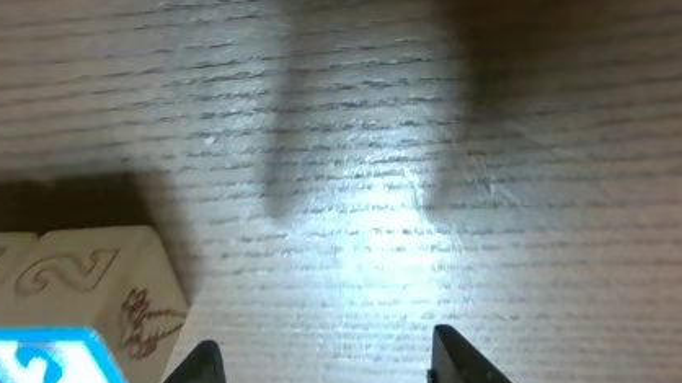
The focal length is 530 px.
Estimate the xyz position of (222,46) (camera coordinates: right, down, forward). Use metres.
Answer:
(-0.021, -0.025, 0.090)

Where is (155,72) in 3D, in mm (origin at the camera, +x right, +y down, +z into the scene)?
(-34, -22, 94)

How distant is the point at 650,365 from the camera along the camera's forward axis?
12.5cm

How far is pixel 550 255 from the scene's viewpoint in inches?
4.31

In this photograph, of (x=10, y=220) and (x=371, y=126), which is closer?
(x=371, y=126)

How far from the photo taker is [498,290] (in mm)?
116

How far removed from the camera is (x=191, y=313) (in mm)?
130

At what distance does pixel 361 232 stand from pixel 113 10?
63 millimetres

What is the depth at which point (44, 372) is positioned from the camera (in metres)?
0.099

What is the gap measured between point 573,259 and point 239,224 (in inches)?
2.72

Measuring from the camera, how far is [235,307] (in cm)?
12.7

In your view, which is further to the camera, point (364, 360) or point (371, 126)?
point (364, 360)

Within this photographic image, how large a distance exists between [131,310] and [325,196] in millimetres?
45

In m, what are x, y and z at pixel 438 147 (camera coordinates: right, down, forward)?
(0.018, -0.008, 0.098)

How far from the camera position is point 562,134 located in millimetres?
95

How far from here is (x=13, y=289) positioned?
0.102m

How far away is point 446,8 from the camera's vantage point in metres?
0.084

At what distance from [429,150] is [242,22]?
0.040 m

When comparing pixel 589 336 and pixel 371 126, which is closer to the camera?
pixel 371 126

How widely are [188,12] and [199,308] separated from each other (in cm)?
7.2

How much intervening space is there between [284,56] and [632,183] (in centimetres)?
6.7
